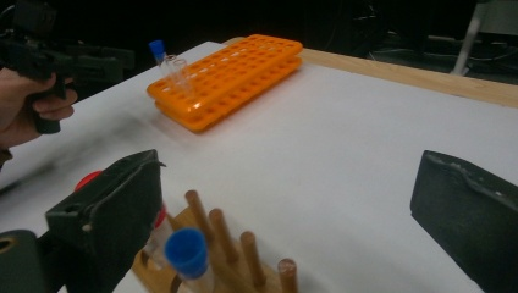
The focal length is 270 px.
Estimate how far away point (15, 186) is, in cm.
35.3
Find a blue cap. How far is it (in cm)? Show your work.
Position in the image: (186, 247)
Endpoints: (186, 228), (186, 277)
Apparent size = 277 − 228 = 49 px
True size ≈ 2.0 cm
Depth = focal length × true size ÷ apparent size = 270 × 2.0 ÷ 49 = 11.0 cm
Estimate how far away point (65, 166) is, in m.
0.368
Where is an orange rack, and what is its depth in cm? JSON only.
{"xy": [235, 73], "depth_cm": 39.7}
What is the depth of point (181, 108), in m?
0.348
